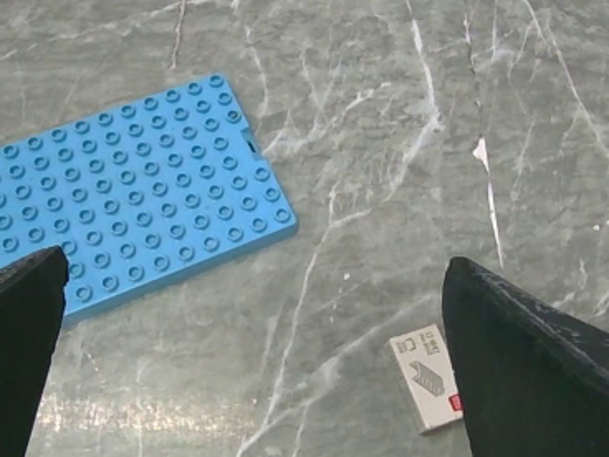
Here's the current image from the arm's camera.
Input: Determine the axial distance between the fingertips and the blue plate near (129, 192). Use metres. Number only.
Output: 0.178
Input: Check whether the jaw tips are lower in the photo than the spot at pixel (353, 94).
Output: yes
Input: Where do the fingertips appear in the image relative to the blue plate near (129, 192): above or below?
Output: below
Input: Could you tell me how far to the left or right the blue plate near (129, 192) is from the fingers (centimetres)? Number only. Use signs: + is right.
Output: -9.1
